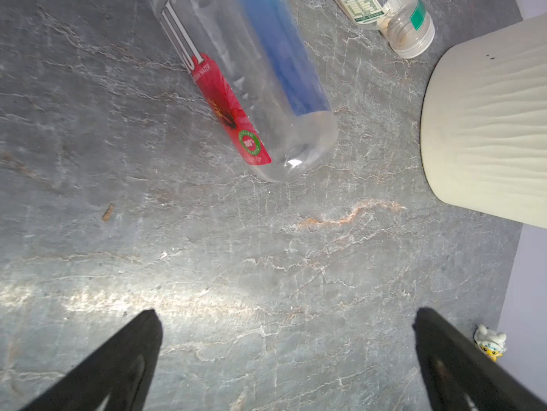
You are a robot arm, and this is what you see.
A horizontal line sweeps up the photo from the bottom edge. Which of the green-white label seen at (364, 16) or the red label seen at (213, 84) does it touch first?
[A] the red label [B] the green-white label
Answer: A
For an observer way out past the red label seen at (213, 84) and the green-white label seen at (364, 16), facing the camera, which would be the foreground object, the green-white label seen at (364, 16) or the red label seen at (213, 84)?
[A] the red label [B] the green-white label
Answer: B
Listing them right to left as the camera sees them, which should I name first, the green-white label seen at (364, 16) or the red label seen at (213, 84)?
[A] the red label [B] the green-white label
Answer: B
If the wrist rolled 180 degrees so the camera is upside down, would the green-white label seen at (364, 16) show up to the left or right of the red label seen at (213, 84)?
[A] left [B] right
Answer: A
